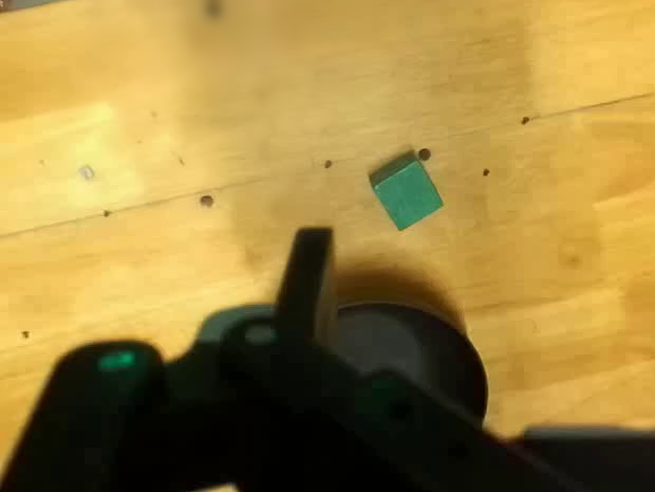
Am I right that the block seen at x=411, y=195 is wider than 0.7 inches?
Yes.
